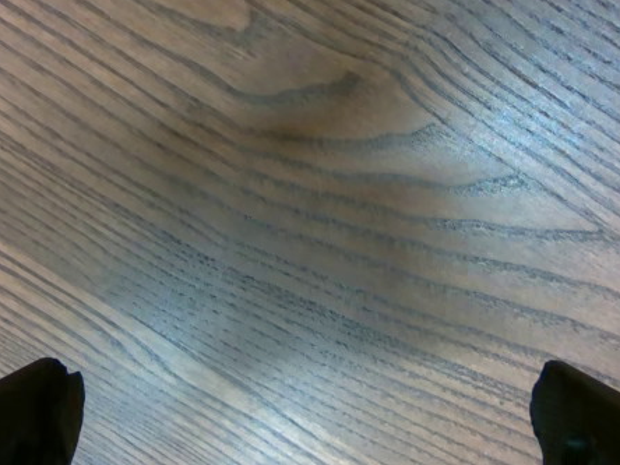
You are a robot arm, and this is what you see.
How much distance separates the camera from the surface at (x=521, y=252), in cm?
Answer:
Roughly 15.2 cm
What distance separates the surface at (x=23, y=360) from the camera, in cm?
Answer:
Roughly 18.5 cm
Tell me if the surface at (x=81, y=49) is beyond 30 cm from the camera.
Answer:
No
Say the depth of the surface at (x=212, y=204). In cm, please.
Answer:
Roughly 15.5 cm
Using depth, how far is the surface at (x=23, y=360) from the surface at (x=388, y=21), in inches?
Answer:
Roughly 7.6 in
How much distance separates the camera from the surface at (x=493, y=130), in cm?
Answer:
Roughly 14.1 cm
